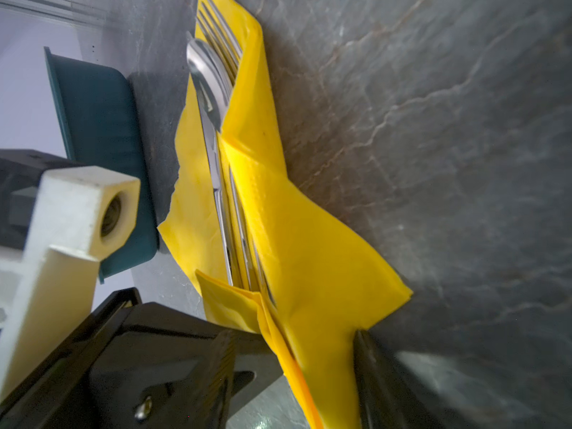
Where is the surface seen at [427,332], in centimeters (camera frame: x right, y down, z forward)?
(4.5, 3.5, 7.6)

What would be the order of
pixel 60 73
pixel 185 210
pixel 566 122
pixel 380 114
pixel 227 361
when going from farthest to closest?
1. pixel 60 73
2. pixel 185 210
3. pixel 227 361
4. pixel 380 114
5. pixel 566 122

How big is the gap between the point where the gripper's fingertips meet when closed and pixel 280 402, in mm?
89

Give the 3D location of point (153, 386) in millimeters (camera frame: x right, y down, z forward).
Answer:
(-59, 72, 112)

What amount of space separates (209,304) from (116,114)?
0.233 m

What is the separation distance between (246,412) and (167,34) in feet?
0.932

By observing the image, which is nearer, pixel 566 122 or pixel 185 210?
pixel 566 122

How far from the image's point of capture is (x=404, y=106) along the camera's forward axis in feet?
0.221

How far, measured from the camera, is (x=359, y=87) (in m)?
0.076

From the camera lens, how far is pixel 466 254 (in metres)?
0.064

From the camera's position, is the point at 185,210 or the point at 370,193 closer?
the point at 370,193

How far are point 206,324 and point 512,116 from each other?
144mm

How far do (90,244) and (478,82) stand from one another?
0.427ft

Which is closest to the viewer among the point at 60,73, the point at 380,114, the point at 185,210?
the point at 380,114

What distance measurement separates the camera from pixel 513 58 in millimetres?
49

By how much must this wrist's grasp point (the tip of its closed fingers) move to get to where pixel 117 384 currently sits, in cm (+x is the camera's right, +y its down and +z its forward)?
(-6.9, 1.6, 0.5)

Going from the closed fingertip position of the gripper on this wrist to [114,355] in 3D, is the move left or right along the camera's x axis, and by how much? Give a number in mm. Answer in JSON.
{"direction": "left", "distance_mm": 74}

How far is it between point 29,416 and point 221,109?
0.423ft

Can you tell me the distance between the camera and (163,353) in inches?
4.32

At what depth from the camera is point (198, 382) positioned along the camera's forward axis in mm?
73

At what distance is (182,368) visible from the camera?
0.109 metres

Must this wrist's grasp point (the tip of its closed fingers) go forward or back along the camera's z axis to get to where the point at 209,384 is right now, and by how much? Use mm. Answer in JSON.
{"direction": "back", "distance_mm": 19}

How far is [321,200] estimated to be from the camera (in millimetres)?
97

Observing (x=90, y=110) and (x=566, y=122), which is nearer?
(x=566, y=122)

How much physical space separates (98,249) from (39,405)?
0.169ft

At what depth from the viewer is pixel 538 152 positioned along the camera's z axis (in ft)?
0.162

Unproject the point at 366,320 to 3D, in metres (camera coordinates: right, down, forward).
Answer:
(0.030, 0.036, 0.089)
